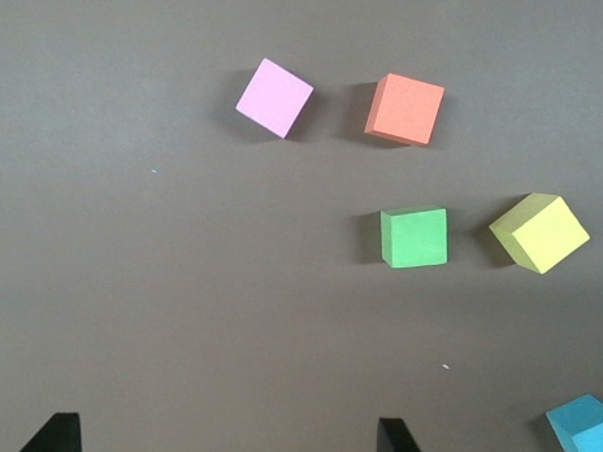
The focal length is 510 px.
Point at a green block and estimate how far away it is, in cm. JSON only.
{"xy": [415, 233], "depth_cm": 54.5}
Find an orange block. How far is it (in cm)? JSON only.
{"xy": [406, 103], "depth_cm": 52.0}
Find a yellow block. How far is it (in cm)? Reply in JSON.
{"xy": [538, 233], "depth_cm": 54.3}
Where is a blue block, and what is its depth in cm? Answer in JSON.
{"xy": [590, 431], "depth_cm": 58.5}
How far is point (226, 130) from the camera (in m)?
0.590
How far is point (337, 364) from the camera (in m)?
0.640
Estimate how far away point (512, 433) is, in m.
0.651
